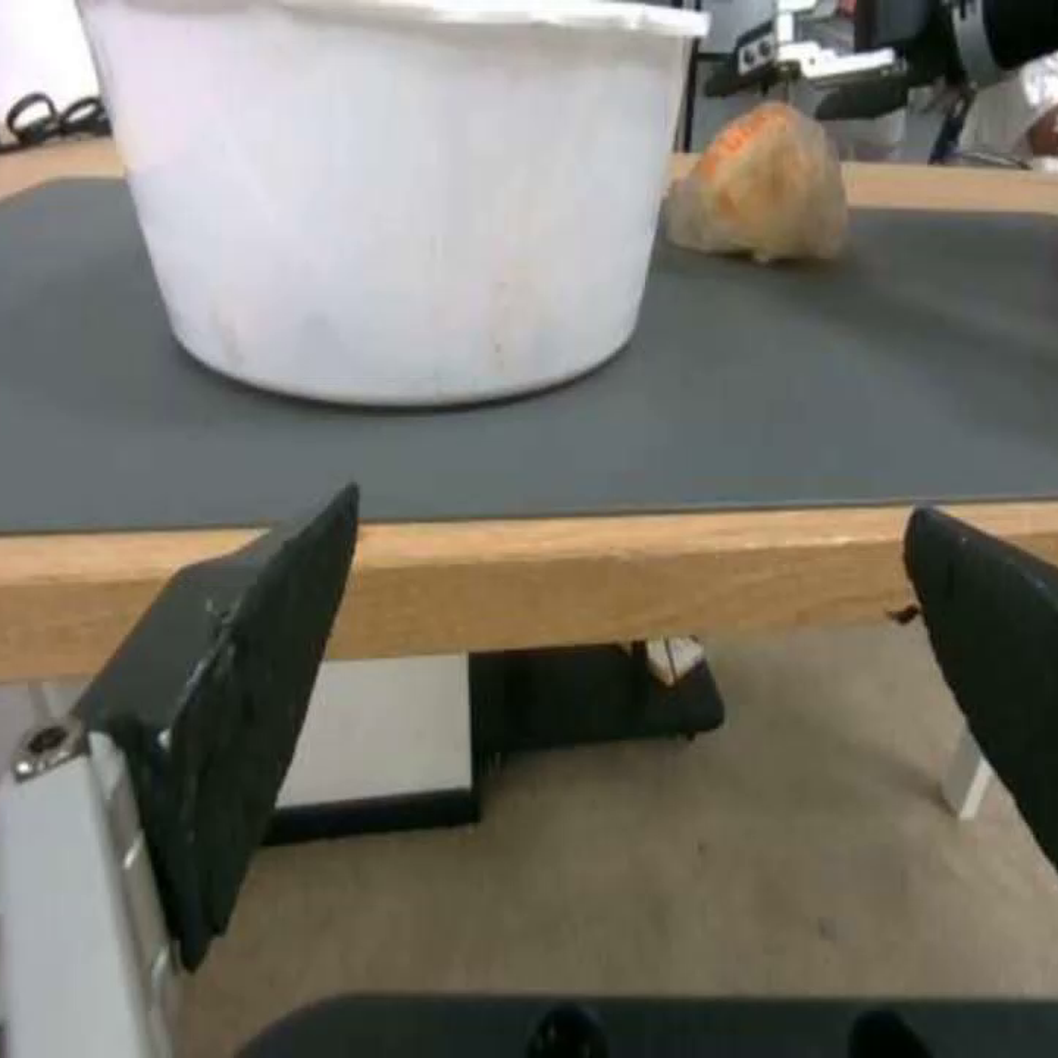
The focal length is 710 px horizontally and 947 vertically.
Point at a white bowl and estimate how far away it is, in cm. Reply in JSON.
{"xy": [400, 190], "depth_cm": 20.9}
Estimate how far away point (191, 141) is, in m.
0.21
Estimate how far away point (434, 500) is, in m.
0.21
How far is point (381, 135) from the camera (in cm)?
20.0
